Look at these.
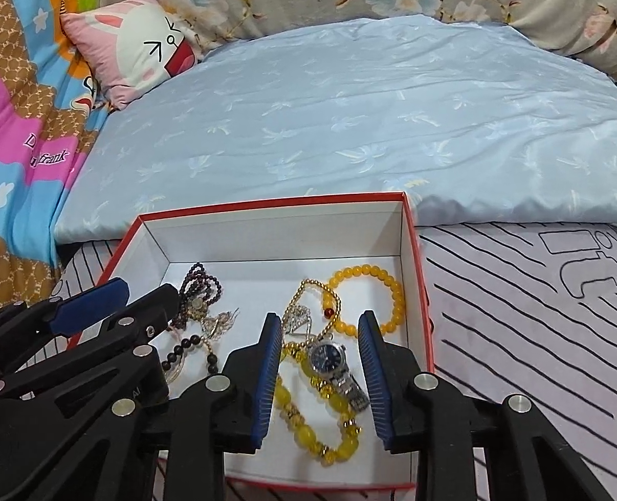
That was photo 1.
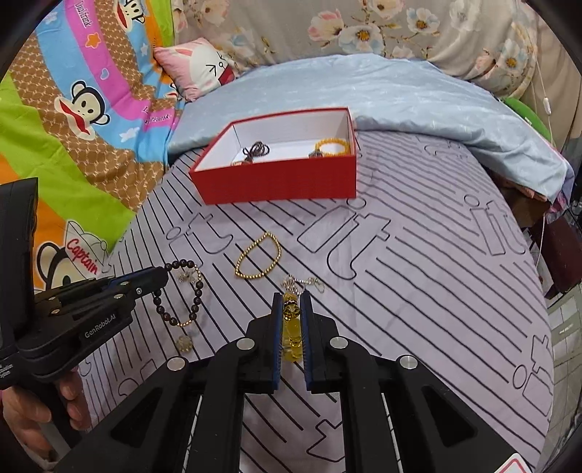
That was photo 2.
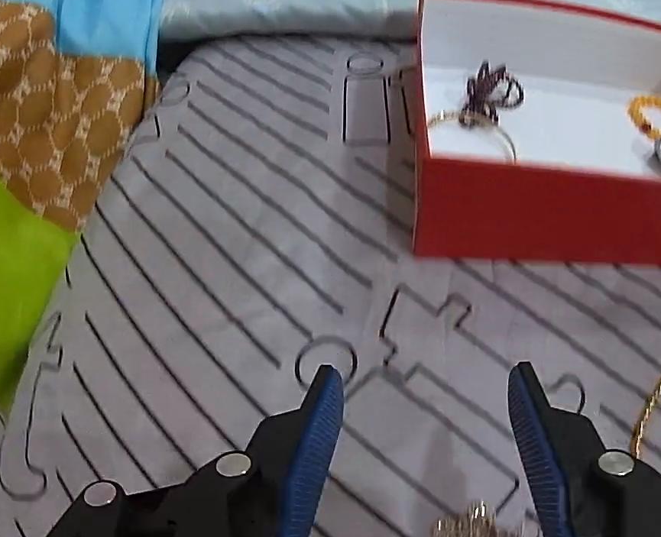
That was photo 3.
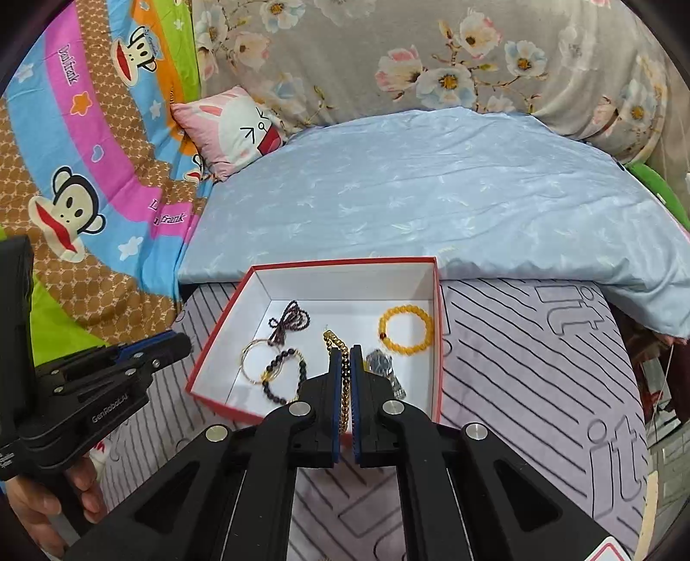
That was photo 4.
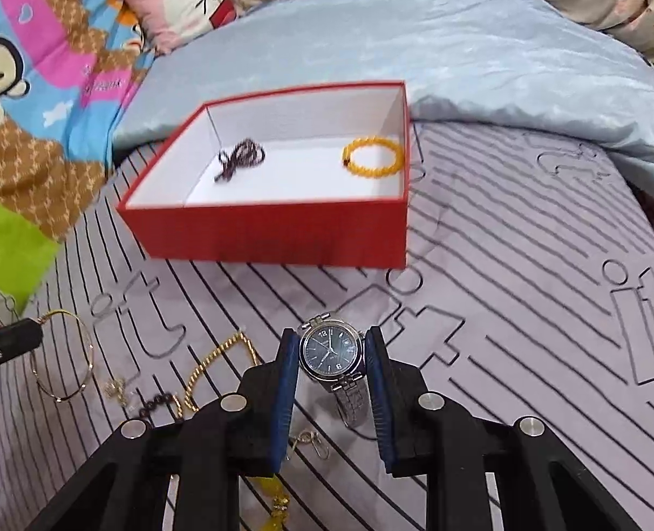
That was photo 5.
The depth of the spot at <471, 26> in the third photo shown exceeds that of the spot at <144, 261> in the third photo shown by 56 millimeters.
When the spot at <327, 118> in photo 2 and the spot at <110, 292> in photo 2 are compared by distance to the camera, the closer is the spot at <110, 292> in photo 2.
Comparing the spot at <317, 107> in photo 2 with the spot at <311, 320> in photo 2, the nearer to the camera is the spot at <311, 320> in photo 2.
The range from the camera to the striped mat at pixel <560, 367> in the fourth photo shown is 203 millimeters.
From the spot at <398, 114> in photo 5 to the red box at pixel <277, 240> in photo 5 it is 196 millimeters.
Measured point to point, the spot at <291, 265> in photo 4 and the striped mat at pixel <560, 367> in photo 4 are 330 millimeters apart.
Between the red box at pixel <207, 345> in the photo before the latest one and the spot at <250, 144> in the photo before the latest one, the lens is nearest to the red box at pixel <207, 345> in the photo before the latest one.
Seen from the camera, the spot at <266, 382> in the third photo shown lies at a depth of 192 millimeters.
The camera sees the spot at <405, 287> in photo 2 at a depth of 199 millimeters.
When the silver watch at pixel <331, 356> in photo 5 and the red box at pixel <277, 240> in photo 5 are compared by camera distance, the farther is the red box.
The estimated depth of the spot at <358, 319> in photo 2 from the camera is 192 millimeters.
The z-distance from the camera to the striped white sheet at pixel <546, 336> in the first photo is 177 millimeters.
